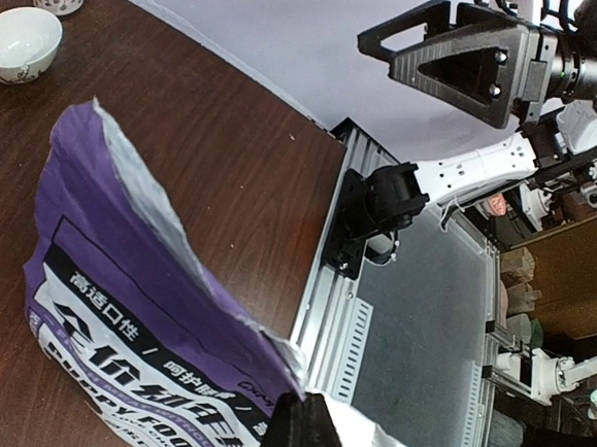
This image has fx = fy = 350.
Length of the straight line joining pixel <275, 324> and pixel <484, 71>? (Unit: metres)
0.374 m
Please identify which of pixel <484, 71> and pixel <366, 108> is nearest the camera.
pixel <484, 71>
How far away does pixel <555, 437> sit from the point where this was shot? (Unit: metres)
0.703 m
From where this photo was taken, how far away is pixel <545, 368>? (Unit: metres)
0.755 m
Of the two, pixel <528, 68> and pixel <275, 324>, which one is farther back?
pixel <275, 324>
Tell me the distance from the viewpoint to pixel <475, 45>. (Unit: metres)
0.154 m
